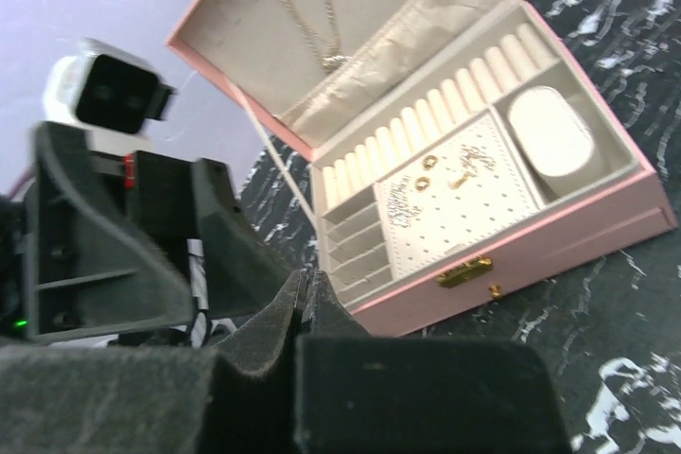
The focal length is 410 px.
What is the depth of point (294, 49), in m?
0.353
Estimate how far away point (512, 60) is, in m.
0.303
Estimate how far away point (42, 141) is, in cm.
18.2
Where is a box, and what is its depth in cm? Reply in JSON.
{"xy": [485, 182], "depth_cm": 27.1}
